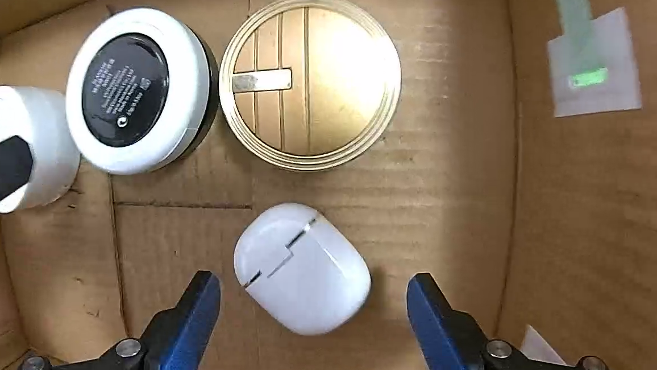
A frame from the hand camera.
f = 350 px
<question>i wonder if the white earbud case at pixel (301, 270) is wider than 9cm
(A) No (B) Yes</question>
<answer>(A) No</answer>
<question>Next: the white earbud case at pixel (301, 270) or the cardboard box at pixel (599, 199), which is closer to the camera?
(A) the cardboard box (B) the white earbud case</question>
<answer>(A) the cardboard box</answer>
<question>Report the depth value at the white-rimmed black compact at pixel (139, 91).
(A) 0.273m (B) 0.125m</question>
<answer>(B) 0.125m</answer>
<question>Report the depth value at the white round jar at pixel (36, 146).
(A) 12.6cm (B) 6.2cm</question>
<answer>(A) 12.6cm</answer>
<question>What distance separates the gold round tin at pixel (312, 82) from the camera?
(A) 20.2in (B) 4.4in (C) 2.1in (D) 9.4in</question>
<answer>(B) 4.4in</answer>
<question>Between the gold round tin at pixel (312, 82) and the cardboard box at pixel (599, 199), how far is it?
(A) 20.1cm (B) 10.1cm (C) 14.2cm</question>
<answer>(B) 10.1cm</answer>
